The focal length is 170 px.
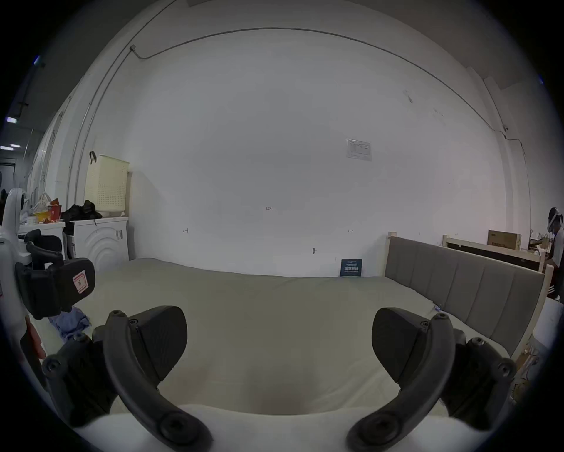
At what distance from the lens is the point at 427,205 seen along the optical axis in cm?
115.8

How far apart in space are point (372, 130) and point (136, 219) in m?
2.215

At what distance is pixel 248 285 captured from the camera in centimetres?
92.2

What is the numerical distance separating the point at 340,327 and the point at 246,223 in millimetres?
874

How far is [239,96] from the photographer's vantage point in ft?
3.598

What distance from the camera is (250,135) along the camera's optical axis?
3.680ft

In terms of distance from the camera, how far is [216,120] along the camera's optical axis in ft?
3.638

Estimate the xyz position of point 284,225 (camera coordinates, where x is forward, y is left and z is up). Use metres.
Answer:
(1.157, -0.019, 0.008)

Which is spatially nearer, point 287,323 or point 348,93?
point 287,323

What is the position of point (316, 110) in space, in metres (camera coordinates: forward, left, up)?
(1.111, -0.278, 0.924)

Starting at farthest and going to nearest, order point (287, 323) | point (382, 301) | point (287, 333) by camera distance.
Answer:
point (382, 301), point (287, 323), point (287, 333)

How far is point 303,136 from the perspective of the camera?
1125 millimetres

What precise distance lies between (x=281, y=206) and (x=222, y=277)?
0.619 metres

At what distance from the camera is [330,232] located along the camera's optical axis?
1.164 m

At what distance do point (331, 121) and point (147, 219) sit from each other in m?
1.743

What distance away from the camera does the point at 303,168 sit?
3.737 feet

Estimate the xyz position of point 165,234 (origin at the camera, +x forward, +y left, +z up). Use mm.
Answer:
(1154, 948, -64)

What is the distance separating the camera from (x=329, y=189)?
3.767 ft

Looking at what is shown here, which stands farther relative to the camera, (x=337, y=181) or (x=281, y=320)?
(x=337, y=181)

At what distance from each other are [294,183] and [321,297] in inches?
29.84

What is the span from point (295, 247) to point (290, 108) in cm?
107.5

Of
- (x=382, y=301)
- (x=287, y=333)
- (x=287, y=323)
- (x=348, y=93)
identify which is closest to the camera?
(x=287, y=333)

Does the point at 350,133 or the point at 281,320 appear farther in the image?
the point at 350,133
